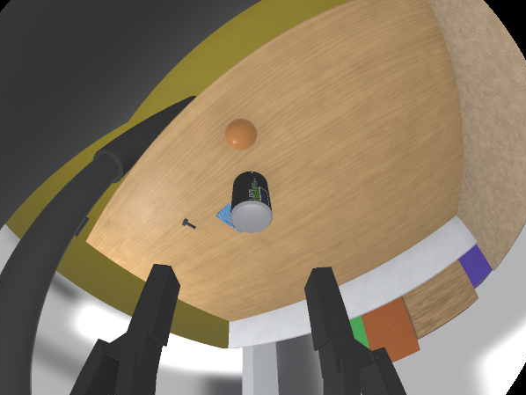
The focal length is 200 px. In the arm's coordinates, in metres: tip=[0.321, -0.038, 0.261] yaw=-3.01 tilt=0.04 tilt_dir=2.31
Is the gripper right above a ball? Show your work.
Ball: pixel (240, 134)
Spot straight below the gripper: (244, 133)
Gap right in the picture ≈ -0.006 m
Gap up in the picture ≈ -0.001 m
Picture right, in the arm's axes = (cos(yaw), sin(yaw)) = (cos(-3.01), sin(-3.01)) = (-0.991, -0.131)
Picture up, in the arm's axes = (-sin(yaw), cos(yaw)) = (0.131, -0.991)
Move = gap right × picture right + gap up × picture up = -0.006 × (-0.991, -0.131) + (-0.001) × (0.131, -0.991) = (0.006, 0.002) m
Goal = tip + move = (0.321, -0.038) + (0.006, 0.002) = (0.327, -0.036) m
Length of the move = √(0.006² + 0.002²) = 0.006 m
Lined up (within 0.02 m)? 0.006 < 0.02, so yes
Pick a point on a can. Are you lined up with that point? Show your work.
Can: pixel (251, 203)
Spot straight below the gripper: (244, 133)
Gap right in the picture ≈ 0.010 m
Gap up in the picture ≈ -0.099 m
Picture right, in the arm's axes = (cos(yaw), sin(yaw)) = (cos(-3.01), sin(-3.01)) = (-0.991, -0.131)
Picture up, in the arm's axes = (-sin(yaw), cos(yaw)) = (0.131, -0.991)
Move = gap right × picture right + gap up × picture up = 0.010 × (-0.991, -0.131) + (-0.099) × (0.131, -0.991) = (-0.023, 0.097) m
Goal = tip + move = (0.321, -0.038) + (-0.023, 0.097) = (0.298, 0.059) m
Length of the move = √((-0.023)² + 0.097²) = 0.100 m
Lined up (within 0.02 m)? 0.100 ≥ 0.02, so no
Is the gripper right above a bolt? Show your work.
Bolt: pixel (186, 223)
Spot straight below the gripper: (244, 133)
Gap right in the picture ≈ -0.144 m
Gap up in the picture ≈ -0.229 m
Picture right, in the arm's axes = (cos(yaw), sin(yaw)) = (cos(-3.01), sin(-3.01)) = (-0.991, -0.131)
Picture up, in the arm's axes = (-sin(yaw), cos(yaw)) = (0.131, -0.991)
Move = gap right × picture right + gap up × picture up = -0.144 × (-0.991, -0.131) + (-0.229) × (0.131, -0.991) = (0.113, 0.246) m
Goal = tip + move = (0.321, -0.038) + (0.113, 0.246) = (0.434, 0.208) m
Length of the move = √(0.113² + 0.246²) = 0.271 m
Lined up (within 0.02 m)? 0.271 ≥ 0.02, so no
